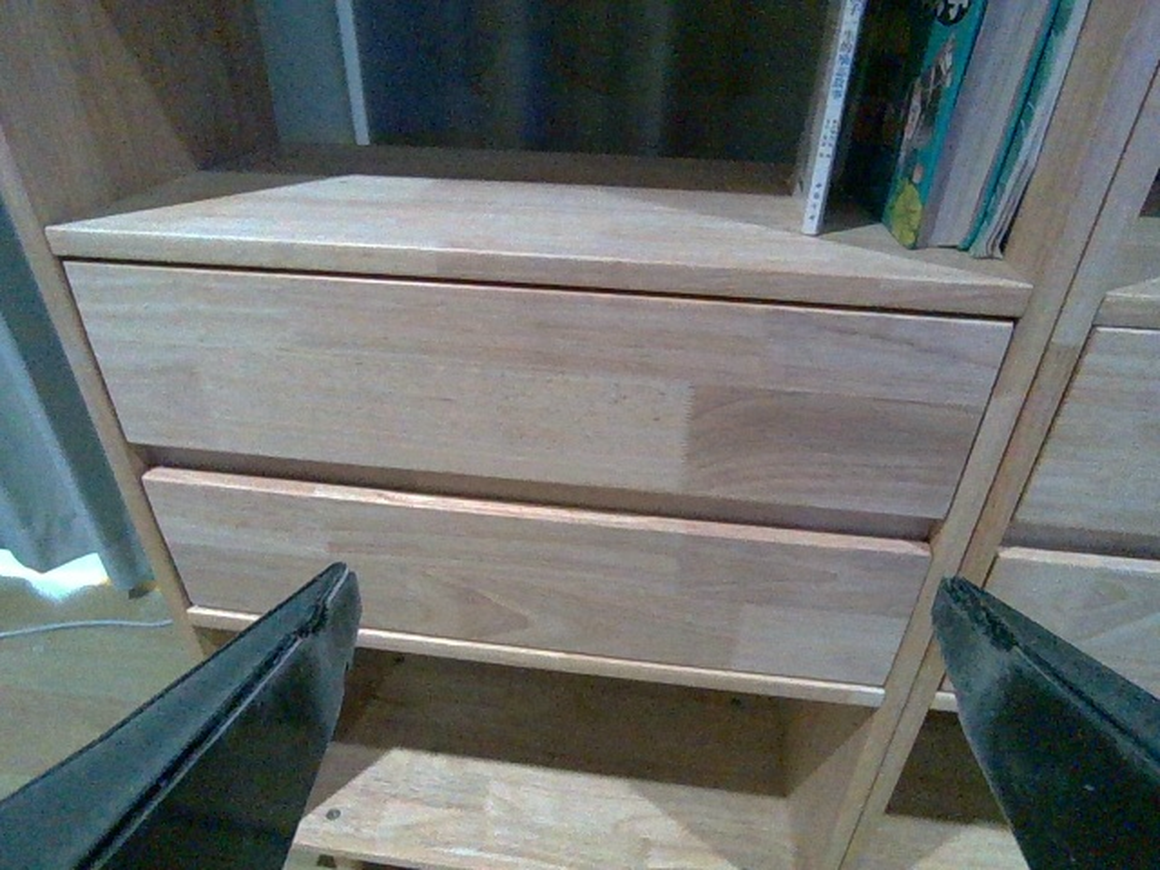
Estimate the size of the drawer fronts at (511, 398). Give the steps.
Physical size ≈ 54.2 cm
Edge pixels: (102, 371), (976, 430)
Size in pixels = √((976 − 102)² + (430 − 371)²) = 876 px
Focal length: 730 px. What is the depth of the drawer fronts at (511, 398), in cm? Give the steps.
Depth = focal length × physical size / size in pixels = 730 × 54.2 / 876 = 45.2 cm
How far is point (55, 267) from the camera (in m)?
0.444
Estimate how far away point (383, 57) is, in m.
0.749
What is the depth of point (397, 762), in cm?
79.9
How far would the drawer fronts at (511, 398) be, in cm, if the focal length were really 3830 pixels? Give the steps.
Depth = focal length × physical size / size in pixels = 3830 × 54.2 / 876 = 237.0 cm
